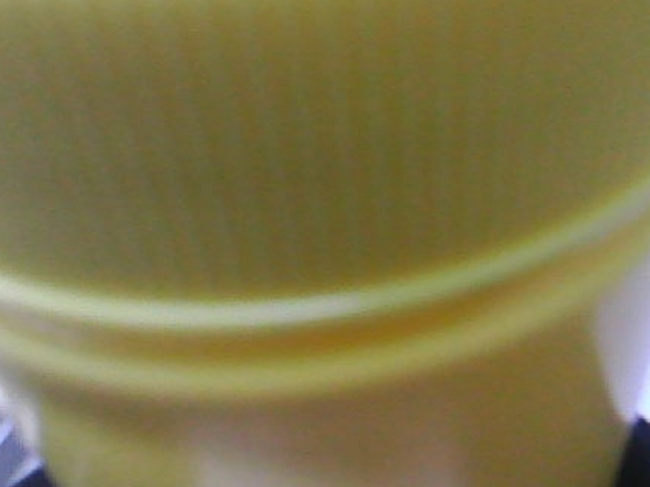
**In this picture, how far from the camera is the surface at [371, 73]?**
5.5 cm

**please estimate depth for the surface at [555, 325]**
8.0 cm

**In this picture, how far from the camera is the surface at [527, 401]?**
6.9 cm

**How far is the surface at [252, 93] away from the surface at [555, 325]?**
4.4 cm

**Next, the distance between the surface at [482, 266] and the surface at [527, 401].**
1.3 cm

